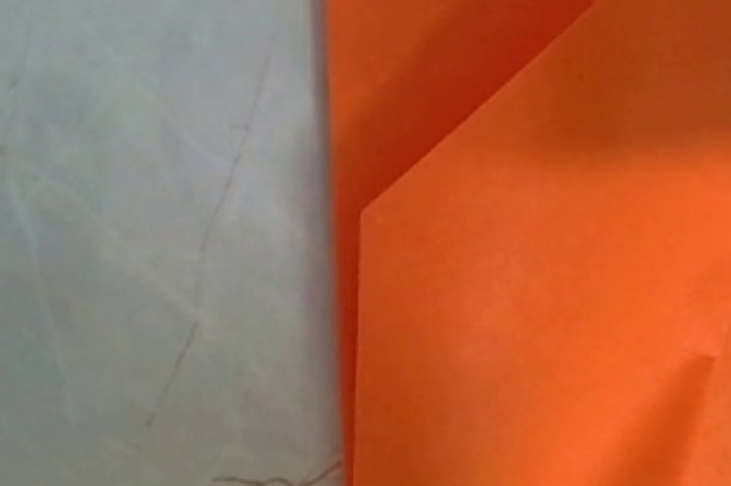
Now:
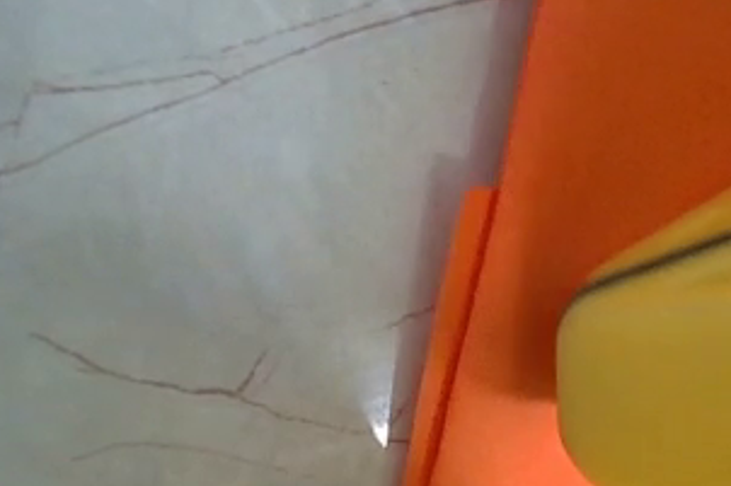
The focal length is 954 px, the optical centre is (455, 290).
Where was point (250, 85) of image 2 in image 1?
out of view
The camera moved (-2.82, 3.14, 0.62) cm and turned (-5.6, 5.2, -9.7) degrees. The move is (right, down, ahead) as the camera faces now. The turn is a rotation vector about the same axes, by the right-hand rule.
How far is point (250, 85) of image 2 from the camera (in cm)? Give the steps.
Match in image 1: out of view, so can't triangulate
Depth by eye ≈ 7.0 cm
